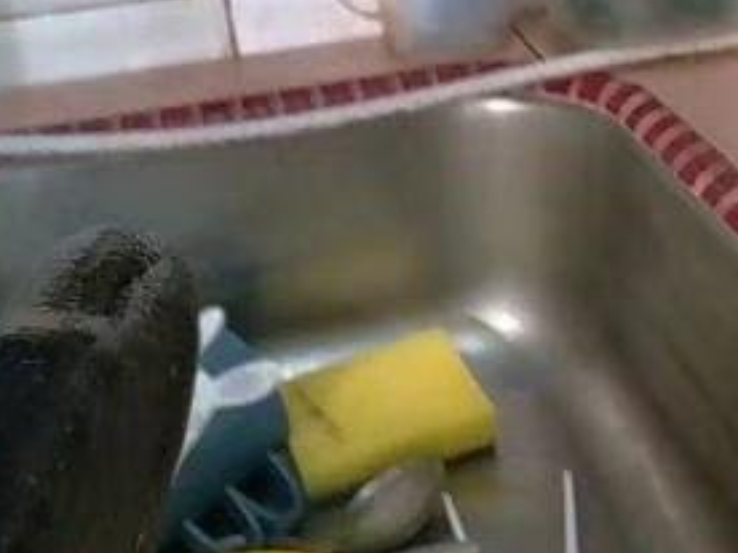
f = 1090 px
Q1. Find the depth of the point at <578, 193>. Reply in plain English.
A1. Around 50.1 cm.

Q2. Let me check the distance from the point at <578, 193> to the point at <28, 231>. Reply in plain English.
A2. That's roughly 26.1 cm.

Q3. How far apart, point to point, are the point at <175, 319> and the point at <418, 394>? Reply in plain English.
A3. Roughly 43.0 cm.

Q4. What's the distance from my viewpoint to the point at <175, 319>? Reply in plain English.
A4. I'd say 9.6 cm.

